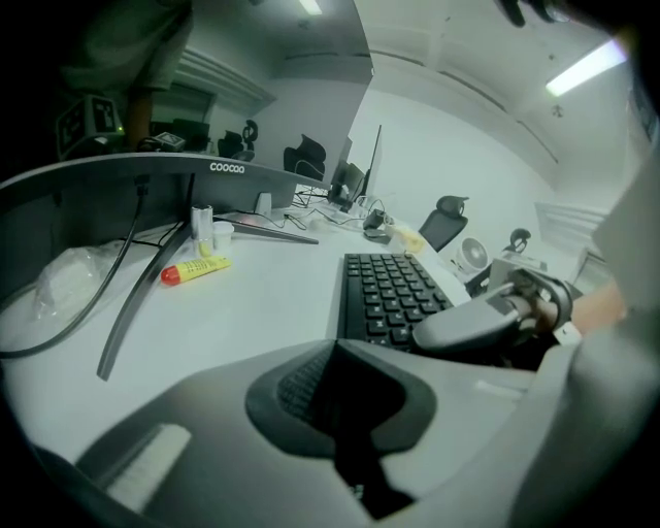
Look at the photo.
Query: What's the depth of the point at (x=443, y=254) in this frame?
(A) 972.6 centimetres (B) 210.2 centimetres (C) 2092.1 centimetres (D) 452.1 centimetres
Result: (B) 210.2 centimetres
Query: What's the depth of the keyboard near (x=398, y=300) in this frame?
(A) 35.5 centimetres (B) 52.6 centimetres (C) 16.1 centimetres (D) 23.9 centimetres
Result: (C) 16.1 centimetres
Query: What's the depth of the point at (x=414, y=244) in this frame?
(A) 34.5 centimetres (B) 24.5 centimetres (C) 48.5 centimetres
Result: (C) 48.5 centimetres
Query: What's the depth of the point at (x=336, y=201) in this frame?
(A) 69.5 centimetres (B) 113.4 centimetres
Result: (A) 69.5 centimetres
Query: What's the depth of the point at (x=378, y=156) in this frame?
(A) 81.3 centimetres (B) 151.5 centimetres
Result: (A) 81.3 centimetres
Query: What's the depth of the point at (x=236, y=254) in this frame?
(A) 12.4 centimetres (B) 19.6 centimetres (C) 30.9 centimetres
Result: (B) 19.6 centimetres
